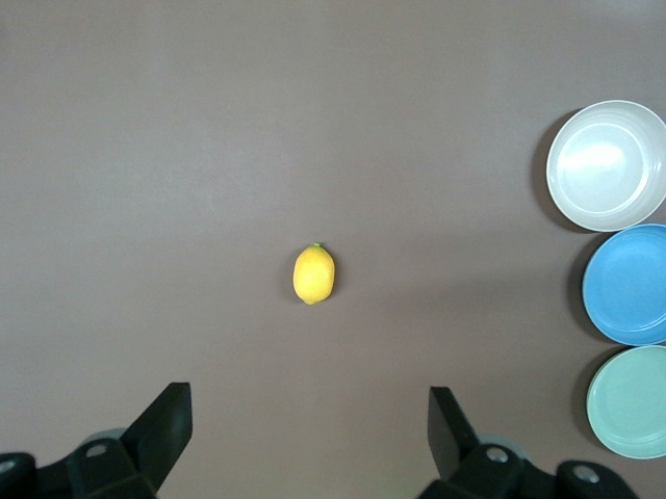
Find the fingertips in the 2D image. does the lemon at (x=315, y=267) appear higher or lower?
higher
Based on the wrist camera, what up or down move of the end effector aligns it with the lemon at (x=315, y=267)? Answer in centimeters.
0.4 centimeters up
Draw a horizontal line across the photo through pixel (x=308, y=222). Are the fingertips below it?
yes
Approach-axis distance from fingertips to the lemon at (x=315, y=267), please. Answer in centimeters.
about 43.3 centimeters
